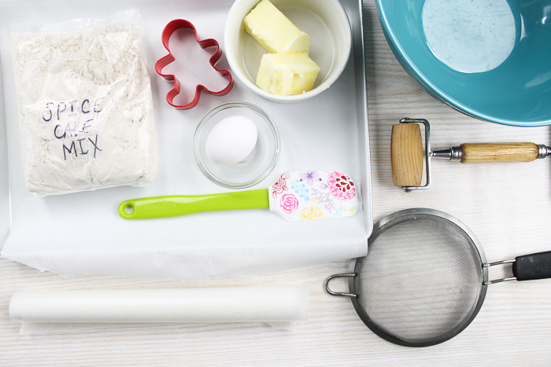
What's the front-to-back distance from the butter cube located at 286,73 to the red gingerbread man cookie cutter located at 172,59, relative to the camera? About 58 mm.
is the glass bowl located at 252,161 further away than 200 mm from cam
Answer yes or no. Yes.
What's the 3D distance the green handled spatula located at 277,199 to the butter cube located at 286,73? I'd say 130 mm.
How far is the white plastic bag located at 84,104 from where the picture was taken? 395 mm from the camera.
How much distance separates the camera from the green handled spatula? About 408 mm.
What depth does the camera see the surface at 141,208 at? Roughly 413 mm.
